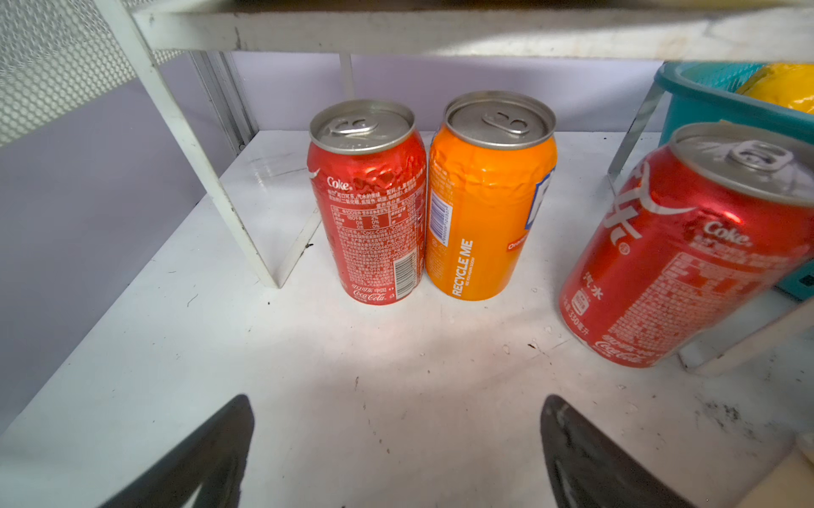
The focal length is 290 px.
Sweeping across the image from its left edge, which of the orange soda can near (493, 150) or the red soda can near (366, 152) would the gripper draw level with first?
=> the red soda can
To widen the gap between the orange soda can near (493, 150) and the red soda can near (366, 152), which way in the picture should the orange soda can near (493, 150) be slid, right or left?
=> right
